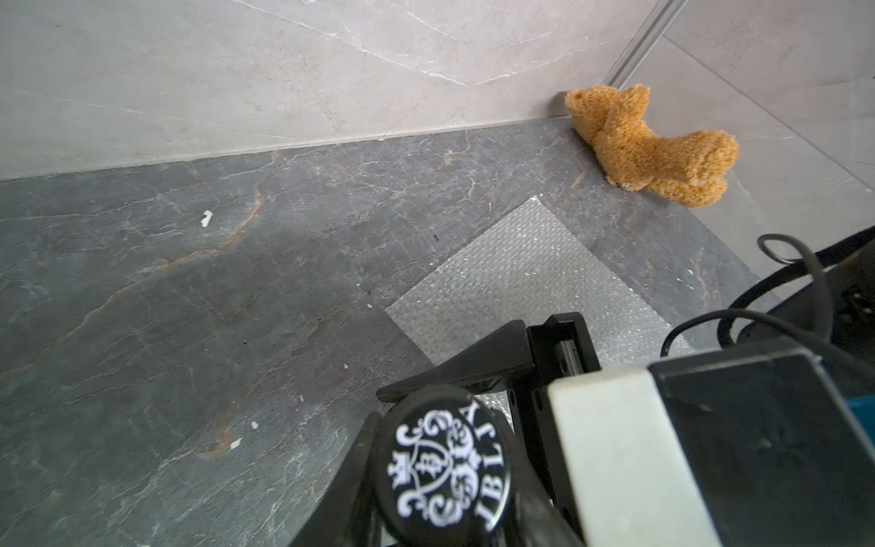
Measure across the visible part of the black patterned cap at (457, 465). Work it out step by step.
Real size ≈ 3.0 cm
Opposite edges: (368, 465), (512, 465)
Size in pixels = 512 - 368 = 144 px
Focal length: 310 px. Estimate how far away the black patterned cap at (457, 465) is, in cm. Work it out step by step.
Depth = focal length · real size / size in pixels = 310 · 3.0 / 144 = 6.5 cm
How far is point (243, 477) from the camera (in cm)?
20.6
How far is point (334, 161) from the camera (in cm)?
39.1
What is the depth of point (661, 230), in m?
0.558
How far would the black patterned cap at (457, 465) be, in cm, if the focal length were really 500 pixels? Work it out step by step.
Depth = focal length · real size / size in pixels = 500 · 3.0 / 144 = 10.4 cm
